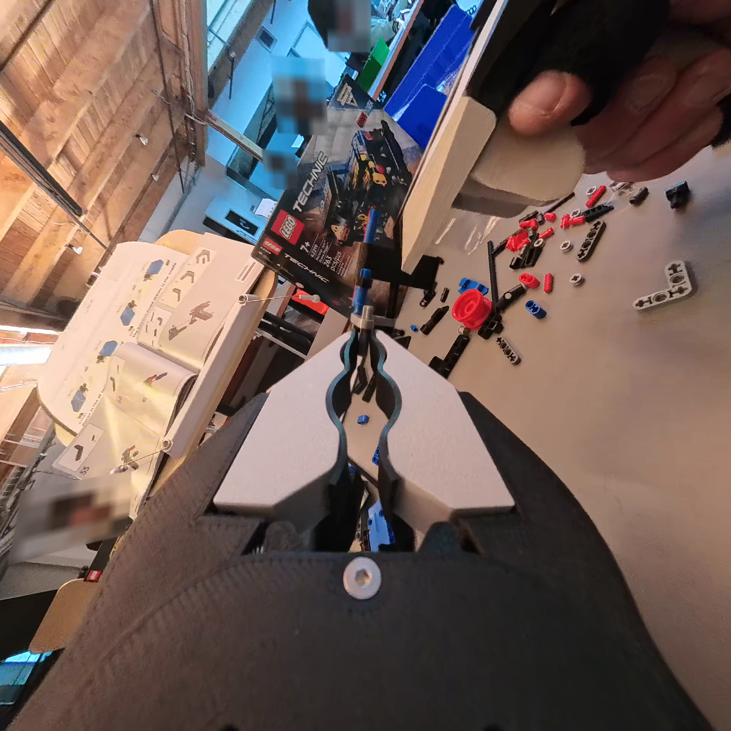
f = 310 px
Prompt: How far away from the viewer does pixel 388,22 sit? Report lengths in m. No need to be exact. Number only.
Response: 2.38

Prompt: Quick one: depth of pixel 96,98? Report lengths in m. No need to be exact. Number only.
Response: 3.81

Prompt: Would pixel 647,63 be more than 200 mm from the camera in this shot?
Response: no

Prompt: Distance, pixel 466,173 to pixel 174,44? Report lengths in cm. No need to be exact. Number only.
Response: 670

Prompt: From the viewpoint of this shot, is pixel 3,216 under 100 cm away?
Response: no

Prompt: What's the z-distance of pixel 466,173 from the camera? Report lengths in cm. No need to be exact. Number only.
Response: 12

